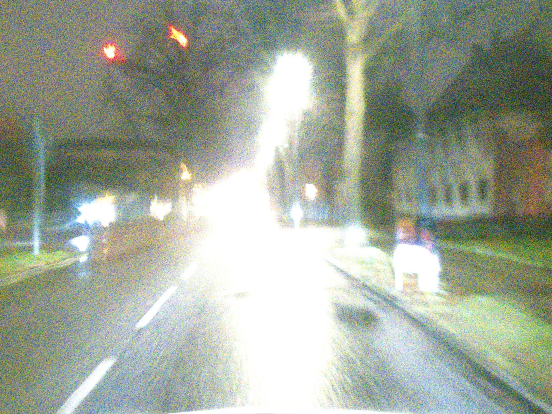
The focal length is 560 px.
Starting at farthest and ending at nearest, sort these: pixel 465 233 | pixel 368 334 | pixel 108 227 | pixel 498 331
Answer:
pixel 108 227 > pixel 465 233 > pixel 368 334 > pixel 498 331

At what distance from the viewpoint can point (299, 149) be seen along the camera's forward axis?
130 ft

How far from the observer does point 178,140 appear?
43650 mm

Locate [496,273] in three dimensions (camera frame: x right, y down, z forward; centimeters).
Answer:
(462, 133, 1182)

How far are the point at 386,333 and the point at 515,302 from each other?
6.75ft

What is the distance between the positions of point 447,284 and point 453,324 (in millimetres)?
3320

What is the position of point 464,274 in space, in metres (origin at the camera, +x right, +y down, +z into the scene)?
(3.81, 1.30, 11.35)

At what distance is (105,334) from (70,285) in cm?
425

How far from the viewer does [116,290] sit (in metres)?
9.75

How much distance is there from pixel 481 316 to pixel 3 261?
11285mm

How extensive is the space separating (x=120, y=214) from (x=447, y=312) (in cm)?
3036

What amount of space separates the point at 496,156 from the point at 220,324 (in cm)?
3179

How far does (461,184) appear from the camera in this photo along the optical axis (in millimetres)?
40682

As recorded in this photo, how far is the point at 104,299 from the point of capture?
29.1 feet

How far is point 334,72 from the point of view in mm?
15191

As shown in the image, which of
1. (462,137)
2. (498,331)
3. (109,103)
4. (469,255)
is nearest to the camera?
(498,331)

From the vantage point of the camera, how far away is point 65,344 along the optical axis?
19.9ft

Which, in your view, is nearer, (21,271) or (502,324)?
(502,324)

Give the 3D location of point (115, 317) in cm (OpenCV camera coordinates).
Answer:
(-215, 142, 744)

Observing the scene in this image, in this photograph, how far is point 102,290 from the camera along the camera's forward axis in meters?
9.62

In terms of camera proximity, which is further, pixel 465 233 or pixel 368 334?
pixel 465 233

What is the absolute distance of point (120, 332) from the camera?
21.9 ft
